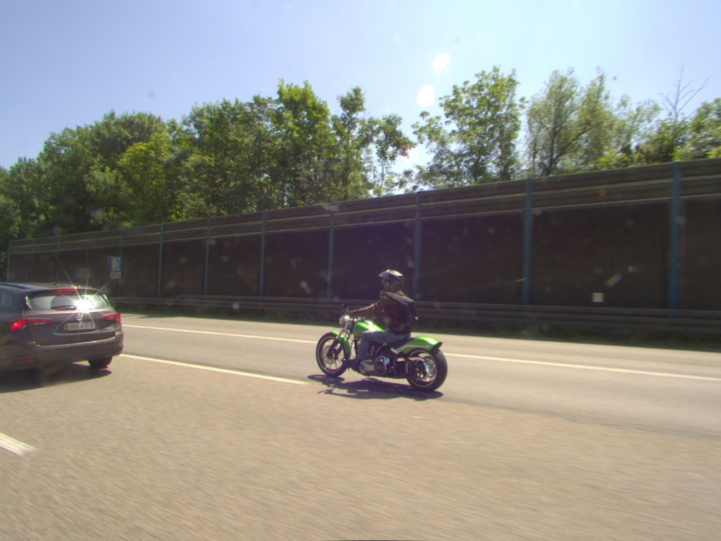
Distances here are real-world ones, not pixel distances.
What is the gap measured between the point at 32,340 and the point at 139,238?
73.6ft

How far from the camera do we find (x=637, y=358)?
361 inches

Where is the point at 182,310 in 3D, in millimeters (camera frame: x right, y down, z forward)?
(-8983, 1972, 22589)

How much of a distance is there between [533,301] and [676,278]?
387cm

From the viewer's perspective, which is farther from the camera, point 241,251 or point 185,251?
point 185,251

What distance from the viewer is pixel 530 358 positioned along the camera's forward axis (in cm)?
919

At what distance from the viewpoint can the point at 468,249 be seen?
50.6 feet

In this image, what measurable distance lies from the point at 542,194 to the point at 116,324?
12.5m

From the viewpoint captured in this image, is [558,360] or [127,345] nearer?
[127,345]

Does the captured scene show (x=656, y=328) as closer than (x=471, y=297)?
Yes

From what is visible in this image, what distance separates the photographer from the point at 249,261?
70.2 feet

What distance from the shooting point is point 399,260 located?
55.4 feet

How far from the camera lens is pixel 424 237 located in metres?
16.4

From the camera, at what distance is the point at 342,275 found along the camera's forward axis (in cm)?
1836

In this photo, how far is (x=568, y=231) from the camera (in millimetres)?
13652

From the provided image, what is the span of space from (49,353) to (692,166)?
1526 cm

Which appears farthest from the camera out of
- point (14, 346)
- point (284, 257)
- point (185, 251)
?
point (185, 251)

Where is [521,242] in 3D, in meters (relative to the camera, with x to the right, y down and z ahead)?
(5.30, -0.88, 14.44)

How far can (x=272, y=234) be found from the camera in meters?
20.6

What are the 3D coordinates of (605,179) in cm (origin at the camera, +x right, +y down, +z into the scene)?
(743, -266, 1328)

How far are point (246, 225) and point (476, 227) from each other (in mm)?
11571

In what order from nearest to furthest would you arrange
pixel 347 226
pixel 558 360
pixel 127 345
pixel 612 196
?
1. pixel 127 345
2. pixel 558 360
3. pixel 612 196
4. pixel 347 226

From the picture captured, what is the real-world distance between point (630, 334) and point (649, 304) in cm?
94
